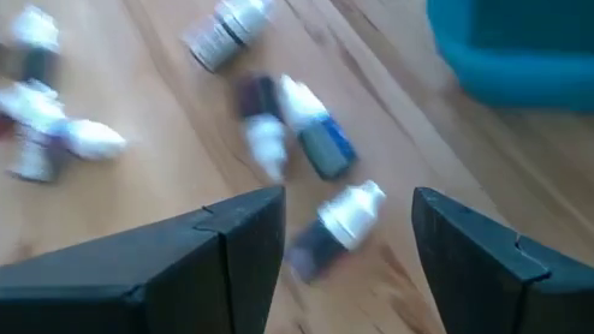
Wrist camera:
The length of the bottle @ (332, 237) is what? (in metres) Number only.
0.049

